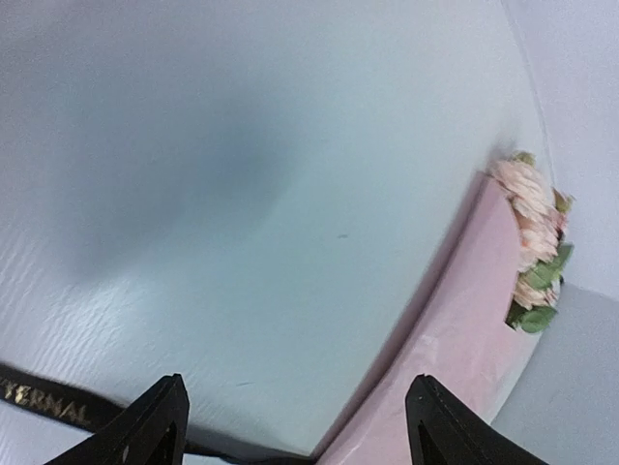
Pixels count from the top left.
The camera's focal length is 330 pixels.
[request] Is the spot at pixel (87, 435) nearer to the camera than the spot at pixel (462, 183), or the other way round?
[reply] the spot at pixel (87, 435)
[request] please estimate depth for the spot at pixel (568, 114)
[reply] approx. 39.1cm
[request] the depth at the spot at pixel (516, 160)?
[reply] approx. 31.4cm
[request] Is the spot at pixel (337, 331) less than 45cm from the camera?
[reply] yes
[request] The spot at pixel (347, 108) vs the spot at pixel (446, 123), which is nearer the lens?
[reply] the spot at pixel (347, 108)
